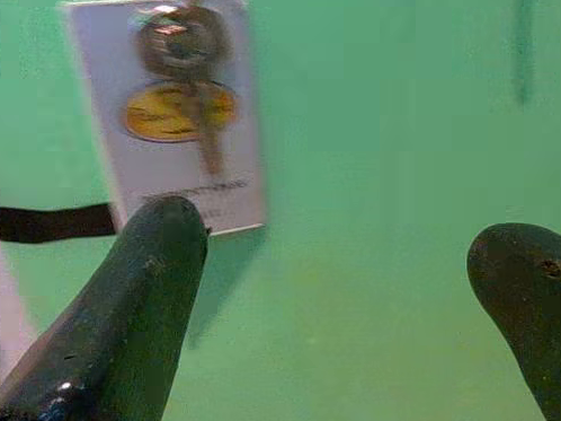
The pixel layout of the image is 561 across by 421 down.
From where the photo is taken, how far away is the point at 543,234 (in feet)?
0.277

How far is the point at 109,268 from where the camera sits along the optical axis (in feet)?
0.241

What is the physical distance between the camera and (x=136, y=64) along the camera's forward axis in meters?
0.163

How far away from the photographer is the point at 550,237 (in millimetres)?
83

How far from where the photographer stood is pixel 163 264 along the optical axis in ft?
0.256

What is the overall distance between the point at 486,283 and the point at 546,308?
19mm

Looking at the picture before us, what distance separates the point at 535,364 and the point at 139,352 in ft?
0.222

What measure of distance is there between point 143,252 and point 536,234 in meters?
0.072

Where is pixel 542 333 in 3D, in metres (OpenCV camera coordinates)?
(0.046, 0.022, 0.079)

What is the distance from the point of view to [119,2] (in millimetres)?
154

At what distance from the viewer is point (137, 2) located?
0.508ft

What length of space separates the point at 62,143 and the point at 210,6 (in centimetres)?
9.0

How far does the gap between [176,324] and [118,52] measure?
0.375ft

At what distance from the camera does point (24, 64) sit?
0.180 m

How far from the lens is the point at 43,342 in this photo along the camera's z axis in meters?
0.065

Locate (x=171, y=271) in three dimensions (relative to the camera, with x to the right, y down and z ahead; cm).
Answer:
(-1.8, 1.0, 8.0)

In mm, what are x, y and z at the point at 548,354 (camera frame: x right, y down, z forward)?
(46, 25, 77)
